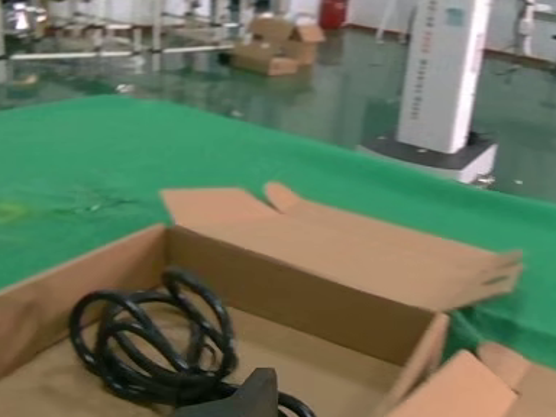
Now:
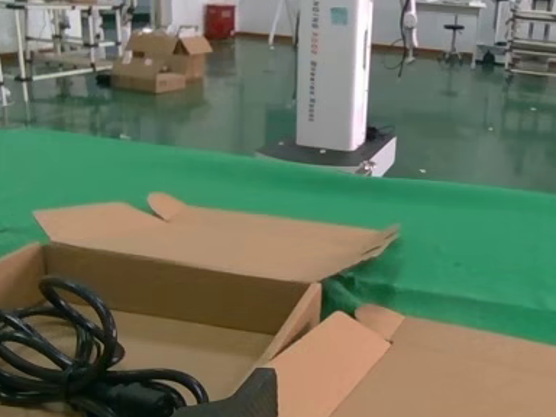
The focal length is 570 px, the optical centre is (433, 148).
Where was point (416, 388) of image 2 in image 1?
out of view
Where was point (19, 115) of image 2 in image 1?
[148, 83]
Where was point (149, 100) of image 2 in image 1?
[262, 81]
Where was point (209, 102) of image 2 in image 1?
[315, 88]
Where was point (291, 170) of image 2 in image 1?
[406, 174]
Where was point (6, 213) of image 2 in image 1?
[133, 185]
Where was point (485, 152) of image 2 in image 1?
out of view
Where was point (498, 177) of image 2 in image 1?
out of view
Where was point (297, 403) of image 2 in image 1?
out of view
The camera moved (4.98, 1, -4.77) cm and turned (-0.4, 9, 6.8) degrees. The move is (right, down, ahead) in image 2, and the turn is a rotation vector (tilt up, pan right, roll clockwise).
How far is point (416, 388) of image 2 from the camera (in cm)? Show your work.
Same point in image 1: out of view, so can't triangulate
Estimated depth: about 39.1 cm
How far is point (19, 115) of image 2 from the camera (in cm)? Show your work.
Same point in image 1: (148, 83)
Lens distortion: too large to triangulate
Estimated depth: about 374.1 cm
